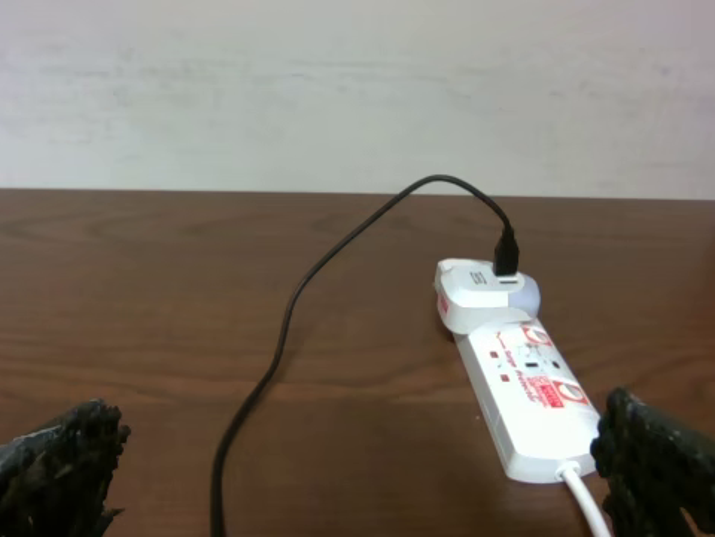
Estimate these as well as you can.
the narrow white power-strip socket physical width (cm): 6.3
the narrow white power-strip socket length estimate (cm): 14.8
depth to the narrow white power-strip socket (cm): 27.9
